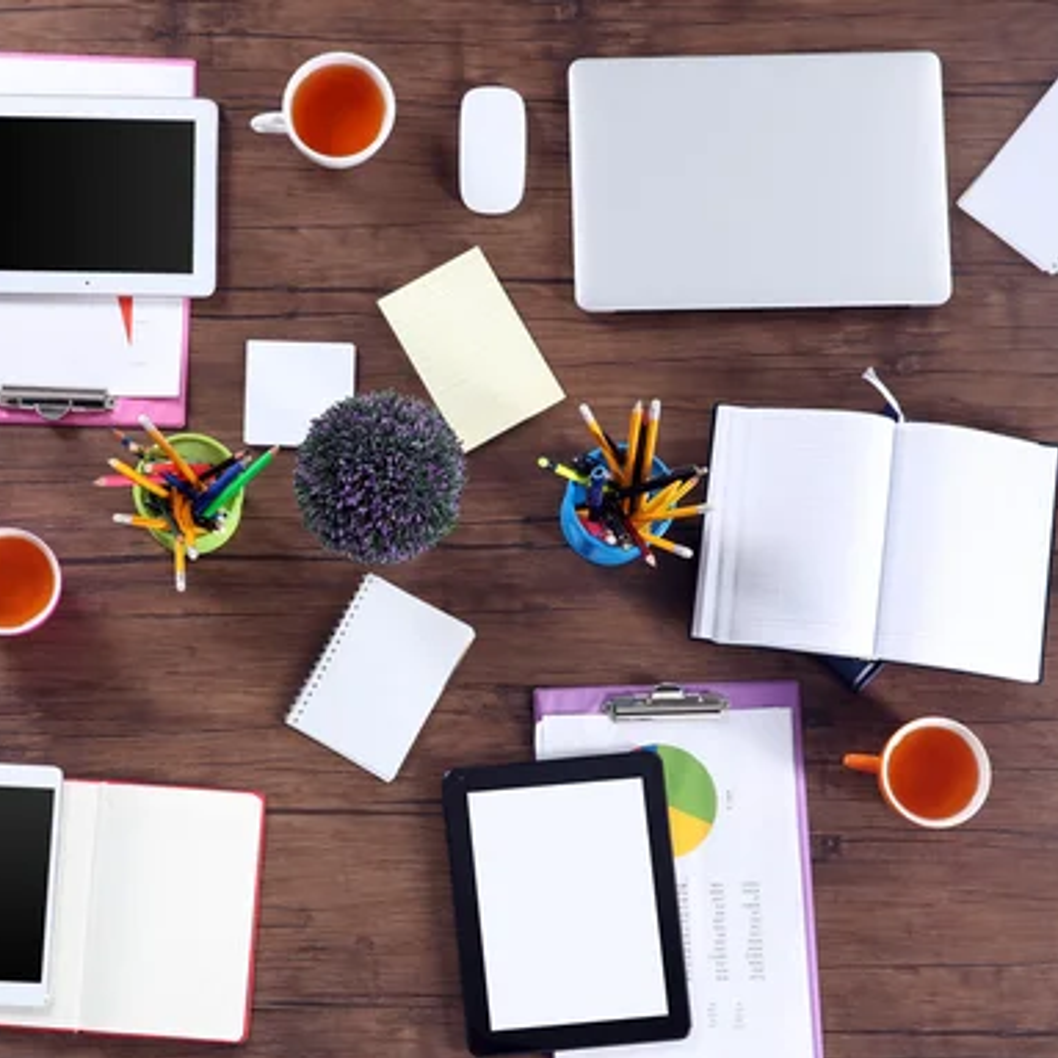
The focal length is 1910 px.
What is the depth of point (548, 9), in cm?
169.2
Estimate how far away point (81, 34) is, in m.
1.680
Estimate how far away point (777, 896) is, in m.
1.633
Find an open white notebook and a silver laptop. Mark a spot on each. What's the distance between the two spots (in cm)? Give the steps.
Open white notebook: at (879, 540), depth ≈ 161.7 cm
Silver laptop: at (758, 183), depth ≈ 166.2 cm
Offset in the image plane ≈ 32.5 cm
Depth offset = 166.2 − 161.7 = 4.5 cm
Distance = √(offset in the image plane² + depth offset²) = √(32.5² + 4.5²) = 32.8 cm
